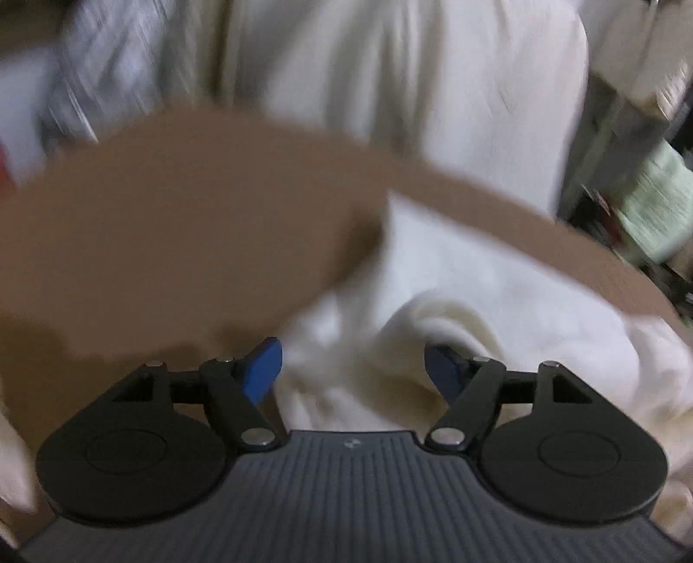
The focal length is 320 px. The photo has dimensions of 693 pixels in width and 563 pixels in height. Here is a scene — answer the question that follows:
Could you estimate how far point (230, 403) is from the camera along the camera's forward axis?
0.075 metres

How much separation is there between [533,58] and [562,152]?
11.09 inches

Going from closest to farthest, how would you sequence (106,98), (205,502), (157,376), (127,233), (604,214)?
(205,502) < (157,376) < (127,233) < (106,98) < (604,214)

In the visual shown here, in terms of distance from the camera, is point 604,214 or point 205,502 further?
point 604,214

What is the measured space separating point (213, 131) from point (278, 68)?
0.394 m

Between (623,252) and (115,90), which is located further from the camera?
(623,252)

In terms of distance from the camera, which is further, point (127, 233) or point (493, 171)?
point (493, 171)

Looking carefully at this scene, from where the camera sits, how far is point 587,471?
0.043m

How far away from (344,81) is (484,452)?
2.810ft

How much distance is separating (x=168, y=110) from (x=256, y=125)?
21.6 cm

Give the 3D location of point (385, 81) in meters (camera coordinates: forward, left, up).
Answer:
(0.684, -0.081, 0.485)

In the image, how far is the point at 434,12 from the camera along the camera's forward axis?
0.547 meters

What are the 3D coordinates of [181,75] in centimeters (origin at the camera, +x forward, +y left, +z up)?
(76.4, 54.7, 64.6)

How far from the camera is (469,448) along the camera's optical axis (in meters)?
0.060

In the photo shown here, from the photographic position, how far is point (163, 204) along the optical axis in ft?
1.040

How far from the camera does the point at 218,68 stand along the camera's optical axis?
881 mm

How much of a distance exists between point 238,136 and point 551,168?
31.60 inches

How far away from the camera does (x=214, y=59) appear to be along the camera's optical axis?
0.843 metres

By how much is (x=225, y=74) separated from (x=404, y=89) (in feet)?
2.229

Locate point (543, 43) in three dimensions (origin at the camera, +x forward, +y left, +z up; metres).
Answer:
(0.565, -0.509, 0.625)

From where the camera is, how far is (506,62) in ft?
1.989

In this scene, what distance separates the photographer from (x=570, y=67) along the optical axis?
587 mm

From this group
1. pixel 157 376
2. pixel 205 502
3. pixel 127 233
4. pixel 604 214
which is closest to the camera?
pixel 205 502
